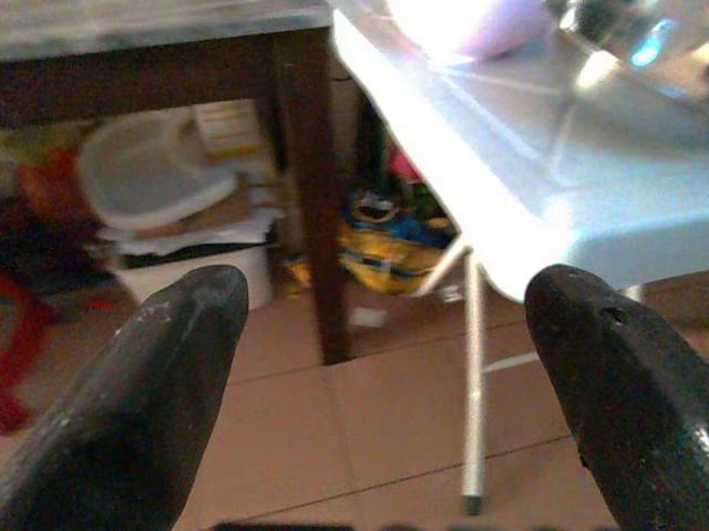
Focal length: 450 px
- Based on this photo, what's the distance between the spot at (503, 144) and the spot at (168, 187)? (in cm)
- 85.9 centimeters.
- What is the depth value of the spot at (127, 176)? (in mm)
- 984 millimeters.
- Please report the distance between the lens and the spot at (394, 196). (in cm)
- 107.0 centimeters.
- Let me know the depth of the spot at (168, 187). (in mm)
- 955 millimeters.
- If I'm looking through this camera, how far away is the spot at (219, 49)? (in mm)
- 496 millimeters.
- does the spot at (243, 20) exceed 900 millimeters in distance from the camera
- No.
